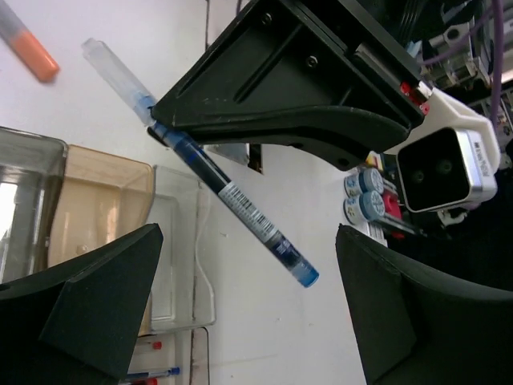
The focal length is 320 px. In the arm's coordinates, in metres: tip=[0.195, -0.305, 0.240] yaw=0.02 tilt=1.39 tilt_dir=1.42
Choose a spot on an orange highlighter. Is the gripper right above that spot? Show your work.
Orange highlighter: pixel (27, 47)
Going straight down, the gripper lands at: (245, 231)
Gap right in the image ≈ -0.116 m
Gap up in the image ≈ 0.222 m
Image right, in the arm's axes = (cos(yaw), sin(yaw)) = (cos(0.02), sin(0.02)) = (1.000, 0.020)
Image up, in the arm's axes = (-sin(yaw), cos(yaw)) = (-0.020, 1.000)
Move = gap right · image right + gap up · image up = -0.116 · (1.000, 0.020) + 0.222 · (-0.020, 1.000) = (-0.120, 0.220) m
New position = tip + move = (0.195, -0.305) + (-0.120, 0.220) = (0.075, -0.085) m
Distance to move = √((-0.120)² + 0.220²) = 0.251 m
Lined up (within 0.02 m)? 0.251 ≥ 0.02, so no
